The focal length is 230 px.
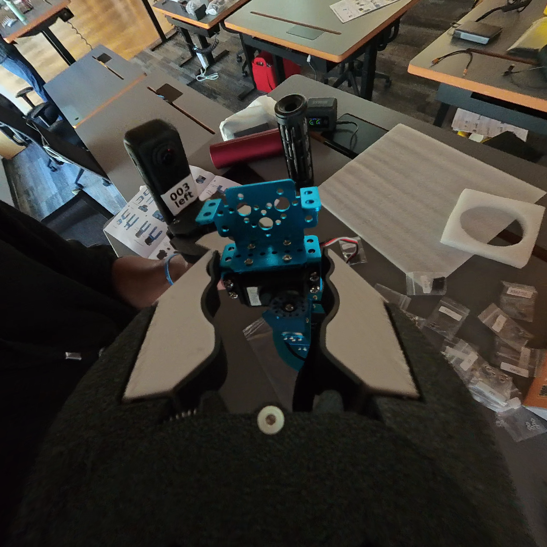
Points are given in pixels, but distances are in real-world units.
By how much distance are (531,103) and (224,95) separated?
9.334 feet

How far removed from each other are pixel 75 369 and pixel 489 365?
54.0 cm

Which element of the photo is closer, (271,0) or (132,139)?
(132,139)

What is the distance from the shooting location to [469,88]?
0.911 meters

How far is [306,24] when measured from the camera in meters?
1.469

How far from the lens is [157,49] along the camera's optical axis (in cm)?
369.1

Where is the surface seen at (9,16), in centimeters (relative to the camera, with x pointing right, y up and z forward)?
(-285.7, 278.3, 248.4)

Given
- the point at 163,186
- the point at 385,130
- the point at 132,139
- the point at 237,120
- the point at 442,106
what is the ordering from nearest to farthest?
the point at 132,139
the point at 163,186
the point at 385,130
the point at 237,120
the point at 442,106

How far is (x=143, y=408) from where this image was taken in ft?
0.189

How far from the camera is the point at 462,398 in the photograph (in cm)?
5.9

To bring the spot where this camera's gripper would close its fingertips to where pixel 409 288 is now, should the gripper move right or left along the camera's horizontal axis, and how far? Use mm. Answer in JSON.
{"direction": "right", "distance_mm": 235}

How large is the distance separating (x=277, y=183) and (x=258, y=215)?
0.018 m

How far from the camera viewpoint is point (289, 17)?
156.2cm

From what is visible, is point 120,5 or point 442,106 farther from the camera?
point 120,5

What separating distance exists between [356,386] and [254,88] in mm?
3366

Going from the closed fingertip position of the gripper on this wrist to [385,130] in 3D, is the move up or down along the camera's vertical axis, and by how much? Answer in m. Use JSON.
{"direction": "up", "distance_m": 0.329}

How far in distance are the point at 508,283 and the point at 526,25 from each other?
1.346m

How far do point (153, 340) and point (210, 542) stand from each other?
0.173 feet

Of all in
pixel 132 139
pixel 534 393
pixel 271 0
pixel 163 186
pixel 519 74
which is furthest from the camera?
pixel 271 0

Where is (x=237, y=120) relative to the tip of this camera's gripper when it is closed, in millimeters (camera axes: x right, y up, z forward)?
(-94, 390, 453)

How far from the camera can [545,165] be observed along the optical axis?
143.9 centimetres

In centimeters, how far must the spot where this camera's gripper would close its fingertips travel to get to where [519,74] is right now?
135.1

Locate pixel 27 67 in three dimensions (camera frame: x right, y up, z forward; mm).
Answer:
(-2714, 2274, 2532)

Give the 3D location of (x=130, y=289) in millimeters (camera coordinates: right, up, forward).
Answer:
(-233, -25, 374)

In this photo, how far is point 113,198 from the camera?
98.28 inches

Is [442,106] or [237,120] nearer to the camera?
[237,120]

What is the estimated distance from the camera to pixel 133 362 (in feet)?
0.225
